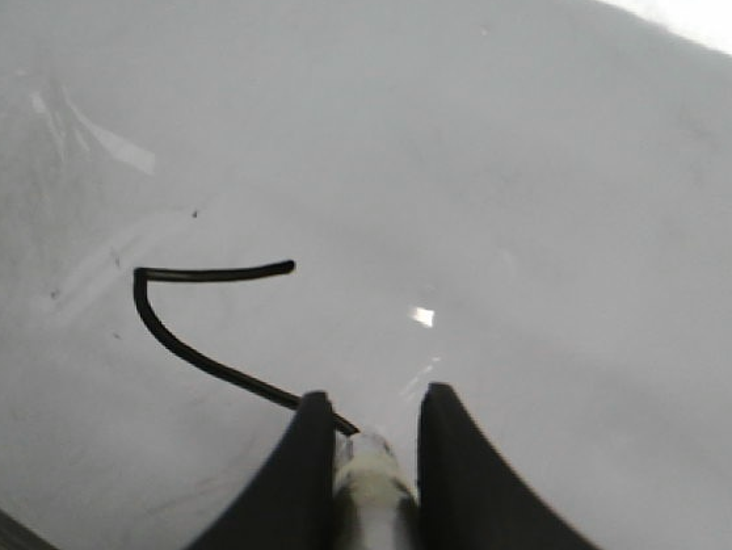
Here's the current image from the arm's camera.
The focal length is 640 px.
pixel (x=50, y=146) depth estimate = 8 inches
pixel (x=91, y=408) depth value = 8 inches
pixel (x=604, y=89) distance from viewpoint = 7 inches
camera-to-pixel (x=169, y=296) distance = 8 inches
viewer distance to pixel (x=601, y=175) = 7 inches
